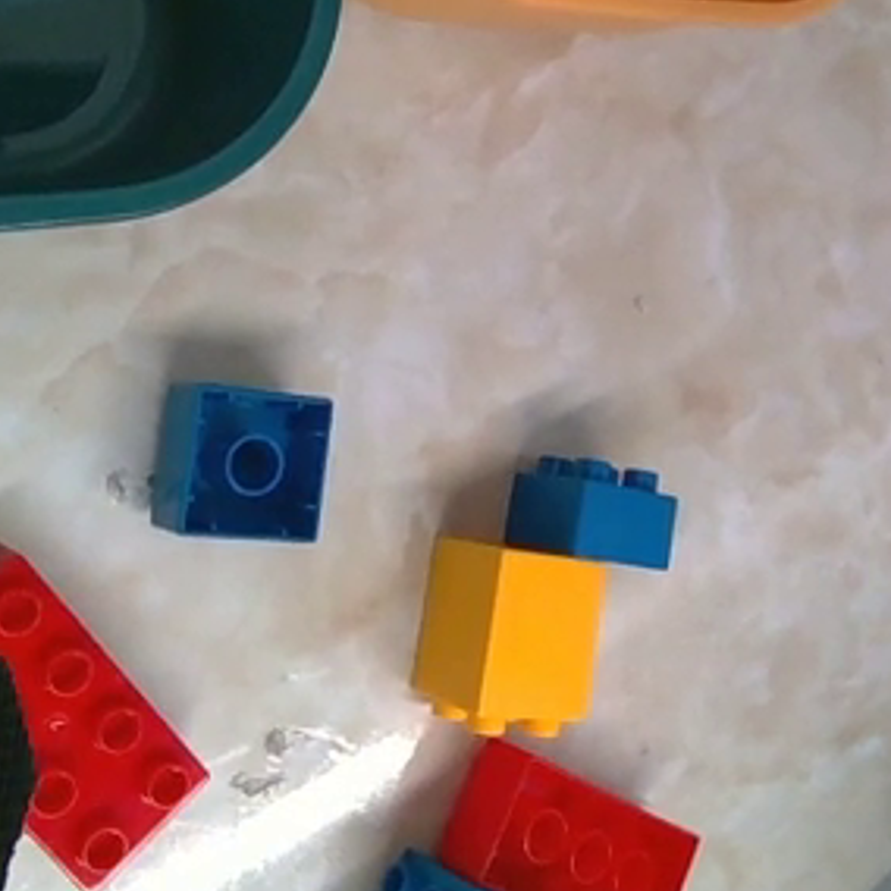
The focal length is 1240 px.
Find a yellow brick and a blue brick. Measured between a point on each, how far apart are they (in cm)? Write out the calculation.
Yellow brick: at (509, 613), depth: about 28.8 cm
Blue brick: at (243, 453), depth: about 26.5 cm
Offset in the image plane: about 7.0 cm
Depth offset = 28.8 - 26.5 = 2.3 cm
Total distance = sqrt(offset in the image plane^2 + depth offset^2) = sqrt(7.0^2 + 2.3^2) = 7.4 cm
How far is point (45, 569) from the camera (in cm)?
25.9
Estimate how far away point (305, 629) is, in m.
0.292
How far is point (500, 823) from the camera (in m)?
0.293
